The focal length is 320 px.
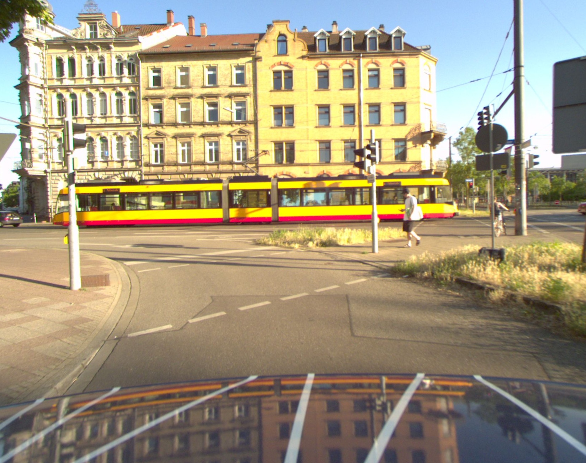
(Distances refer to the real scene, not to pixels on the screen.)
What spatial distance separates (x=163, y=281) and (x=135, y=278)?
89 centimetres

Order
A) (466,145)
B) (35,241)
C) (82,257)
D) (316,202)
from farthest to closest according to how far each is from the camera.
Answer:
(466,145), (316,202), (35,241), (82,257)

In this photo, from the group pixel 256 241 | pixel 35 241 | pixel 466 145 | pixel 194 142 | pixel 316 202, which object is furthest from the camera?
pixel 466 145

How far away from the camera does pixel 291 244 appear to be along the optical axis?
1188cm

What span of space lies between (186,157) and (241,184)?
1117cm

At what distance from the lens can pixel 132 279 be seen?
8072 millimetres

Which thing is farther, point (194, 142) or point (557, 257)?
point (194, 142)

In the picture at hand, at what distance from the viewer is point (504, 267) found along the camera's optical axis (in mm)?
5748

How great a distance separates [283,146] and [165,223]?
505 inches

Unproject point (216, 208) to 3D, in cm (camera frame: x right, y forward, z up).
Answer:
(-530, 2294, 167)

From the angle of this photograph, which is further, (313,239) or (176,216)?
(176,216)

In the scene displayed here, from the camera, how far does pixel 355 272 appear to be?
7.42 meters

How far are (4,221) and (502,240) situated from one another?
118ft

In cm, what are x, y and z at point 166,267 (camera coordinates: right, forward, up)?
(-344, 920, -97)

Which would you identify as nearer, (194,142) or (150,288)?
(150,288)

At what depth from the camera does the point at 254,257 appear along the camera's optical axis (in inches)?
397

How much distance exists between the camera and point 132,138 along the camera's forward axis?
103 ft

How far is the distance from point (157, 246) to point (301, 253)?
6527 millimetres

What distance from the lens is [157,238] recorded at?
16.4 m

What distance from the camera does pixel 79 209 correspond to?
79.4ft

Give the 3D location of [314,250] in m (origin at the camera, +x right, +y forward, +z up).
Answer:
(0.73, 10.70, -0.62)

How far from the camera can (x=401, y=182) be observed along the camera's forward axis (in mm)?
21795

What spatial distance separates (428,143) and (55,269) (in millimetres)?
30080
